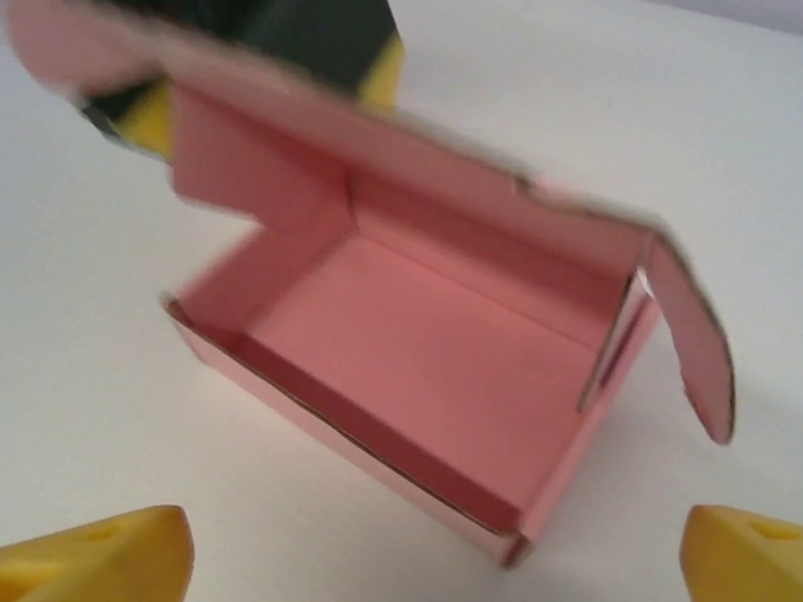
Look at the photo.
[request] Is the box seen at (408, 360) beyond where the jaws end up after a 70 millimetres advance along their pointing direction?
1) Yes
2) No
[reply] 1
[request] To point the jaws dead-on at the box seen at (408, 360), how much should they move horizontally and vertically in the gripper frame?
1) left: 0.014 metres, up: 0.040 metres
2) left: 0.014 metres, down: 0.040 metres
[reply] 2
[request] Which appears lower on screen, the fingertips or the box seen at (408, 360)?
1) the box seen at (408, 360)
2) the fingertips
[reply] 2
